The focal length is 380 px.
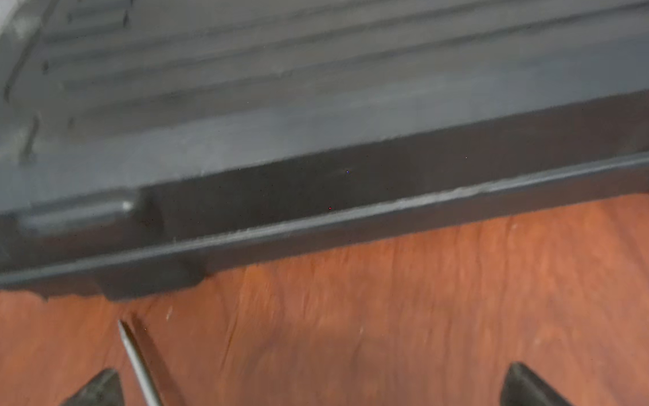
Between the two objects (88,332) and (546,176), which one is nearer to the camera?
(546,176)

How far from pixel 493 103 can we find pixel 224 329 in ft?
0.431

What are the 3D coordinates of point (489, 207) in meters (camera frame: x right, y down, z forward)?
(0.065, 0.001, 0.155)

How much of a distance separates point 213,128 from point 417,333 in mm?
106

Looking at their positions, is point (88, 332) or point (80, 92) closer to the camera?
point (80, 92)

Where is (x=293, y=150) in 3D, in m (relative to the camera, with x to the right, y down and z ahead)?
(-0.010, -0.016, 0.119)

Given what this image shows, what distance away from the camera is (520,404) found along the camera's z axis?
0.094 meters

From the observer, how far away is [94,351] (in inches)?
6.67

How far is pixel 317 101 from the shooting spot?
122mm

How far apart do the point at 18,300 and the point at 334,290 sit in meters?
0.152

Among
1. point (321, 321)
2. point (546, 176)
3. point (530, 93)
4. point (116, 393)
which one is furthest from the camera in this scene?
point (321, 321)

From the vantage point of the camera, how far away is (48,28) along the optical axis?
0.165 meters

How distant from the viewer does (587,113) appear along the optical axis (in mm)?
121

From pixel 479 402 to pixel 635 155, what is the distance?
99 mm

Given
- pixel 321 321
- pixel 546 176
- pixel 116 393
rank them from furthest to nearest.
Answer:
pixel 321 321 > pixel 546 176 > pixel 116 393

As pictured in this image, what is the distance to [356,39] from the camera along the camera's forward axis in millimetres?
137

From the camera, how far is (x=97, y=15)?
0.167 m

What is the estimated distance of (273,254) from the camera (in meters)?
0.163

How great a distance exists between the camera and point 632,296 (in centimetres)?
15.7

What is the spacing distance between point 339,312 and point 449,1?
0.125 meters

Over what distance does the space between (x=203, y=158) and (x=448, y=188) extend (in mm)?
85

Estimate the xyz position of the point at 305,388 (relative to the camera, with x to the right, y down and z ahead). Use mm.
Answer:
(-7, 64, 152)

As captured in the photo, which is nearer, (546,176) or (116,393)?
(116,393)
